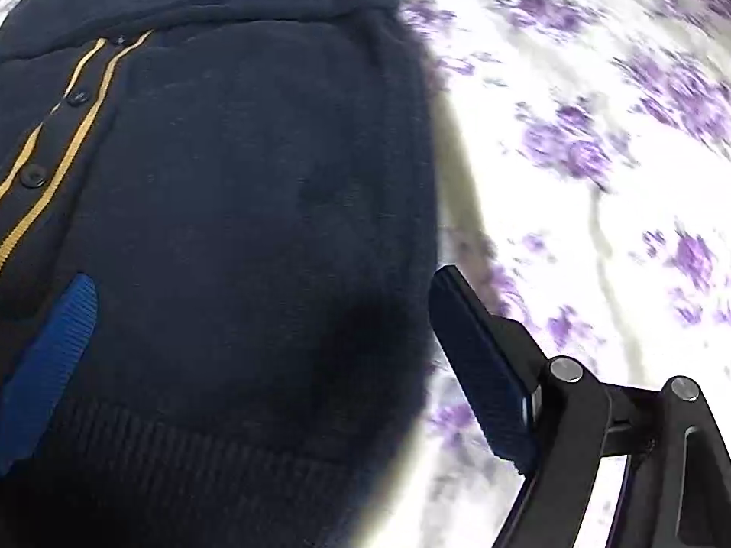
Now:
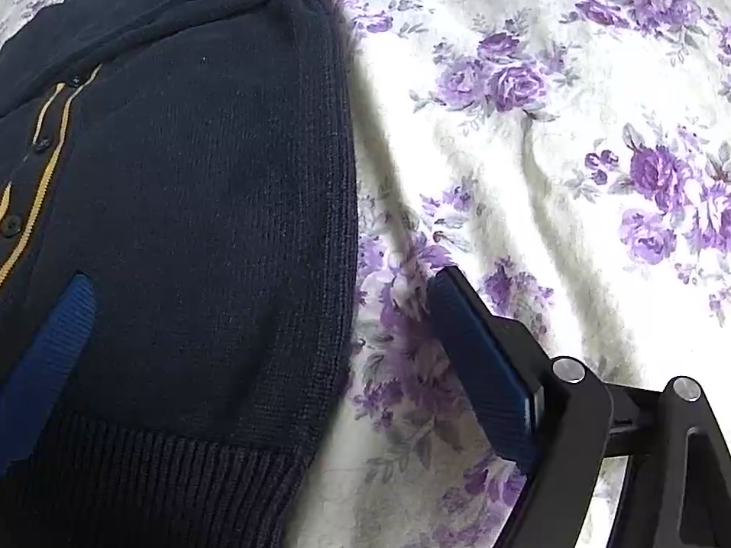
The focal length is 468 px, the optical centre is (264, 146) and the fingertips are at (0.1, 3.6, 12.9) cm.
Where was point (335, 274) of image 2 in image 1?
[418, 296]
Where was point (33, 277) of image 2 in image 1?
[68, 240]
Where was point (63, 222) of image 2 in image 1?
[102, 188]
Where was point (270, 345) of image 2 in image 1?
[340, 356]
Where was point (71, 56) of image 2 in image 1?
[120, 15]
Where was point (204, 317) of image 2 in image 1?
[263, 318]
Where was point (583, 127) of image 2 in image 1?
[641, 206]
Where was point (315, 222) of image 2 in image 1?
[400, 244]
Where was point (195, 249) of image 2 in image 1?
[265, 248]
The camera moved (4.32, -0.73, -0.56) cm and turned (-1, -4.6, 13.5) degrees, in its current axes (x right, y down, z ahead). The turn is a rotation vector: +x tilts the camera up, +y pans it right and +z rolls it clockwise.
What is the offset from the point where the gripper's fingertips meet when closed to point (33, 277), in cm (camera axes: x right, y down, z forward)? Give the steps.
In image 1: (68, 240)
Lens distortion: too large to triangulate
Depth by eye ≈ 16.4 cm
Right of the camera ≈ -9.1 cm
Down from the camera ≈ 5.2 cm
From the fingertips = (right, down, depth) - fingertips = (-9.1, 5.2, 16.4) - (0.1, 3.6, 12.9) = (-9.2, 1.6, 3.5) cm
Would closing now pinch that exact spot? no
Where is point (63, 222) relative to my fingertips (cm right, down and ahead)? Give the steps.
In image 1: (102, 188)
Lens distortion: too large to triangulate
Depth by eye ≈ 18.4 cm
Right of the camera ≈ -8.6 cm
Down from the camera ≈ 3.2 cm
From the fingertips = (right, down, depth) - fingertips = (-8.6, 3.2, 18.4) - (0.1, 3.6, 12.9) = (-8.7, -0.4, 5.5) cm
Would closing now pinch that exact spot? no
